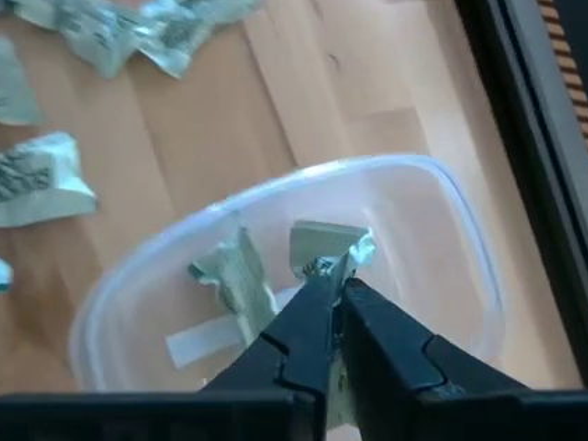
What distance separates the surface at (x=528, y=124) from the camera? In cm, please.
24.1 centimetres.
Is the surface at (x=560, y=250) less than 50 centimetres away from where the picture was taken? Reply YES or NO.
YES.
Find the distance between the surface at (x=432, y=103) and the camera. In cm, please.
23.4 centimetres.
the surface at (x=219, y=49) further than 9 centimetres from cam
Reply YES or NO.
YES.
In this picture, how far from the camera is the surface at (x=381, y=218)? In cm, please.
21.2 centimetres.
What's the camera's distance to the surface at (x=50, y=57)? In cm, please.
16.5 centimetres.
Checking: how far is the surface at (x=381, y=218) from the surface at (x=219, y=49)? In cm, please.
10.3 centimetres.
